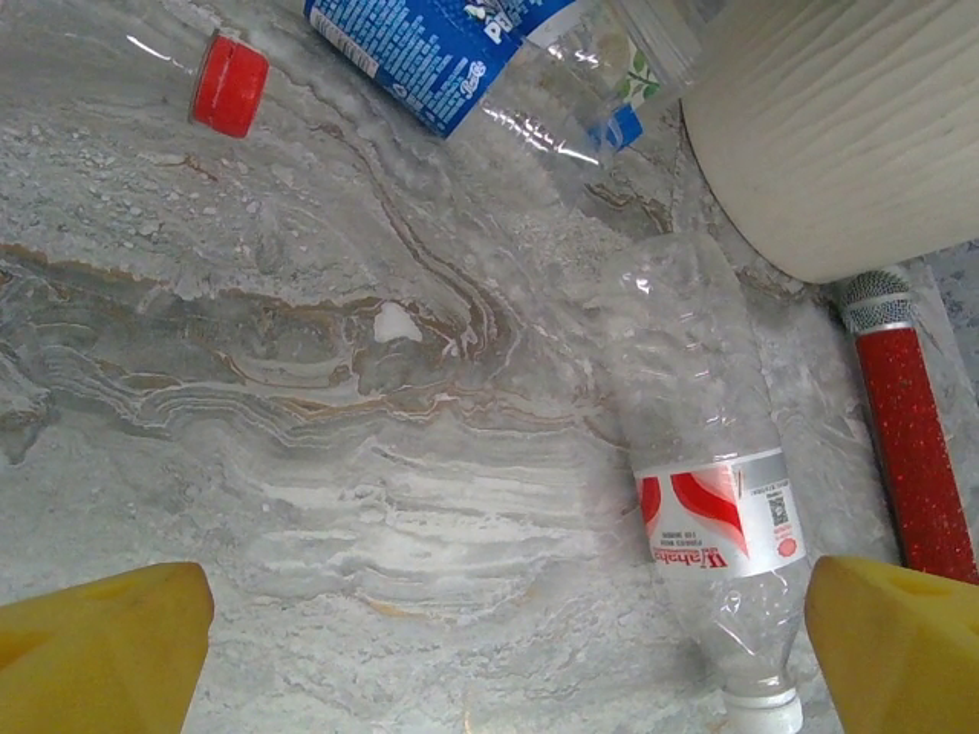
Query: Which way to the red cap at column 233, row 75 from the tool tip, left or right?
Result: left
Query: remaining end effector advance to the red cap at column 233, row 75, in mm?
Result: approximately 146 mm
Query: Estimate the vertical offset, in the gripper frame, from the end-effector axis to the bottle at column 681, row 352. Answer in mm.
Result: 38 mm down
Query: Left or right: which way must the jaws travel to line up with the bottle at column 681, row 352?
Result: right
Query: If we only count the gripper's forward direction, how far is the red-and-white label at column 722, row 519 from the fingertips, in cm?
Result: approximately 13 cm
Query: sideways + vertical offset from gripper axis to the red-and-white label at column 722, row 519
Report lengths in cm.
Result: 9 cm to the right and 9 cm down
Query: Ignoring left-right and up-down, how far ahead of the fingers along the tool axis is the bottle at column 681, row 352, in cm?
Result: approximately 18 cm
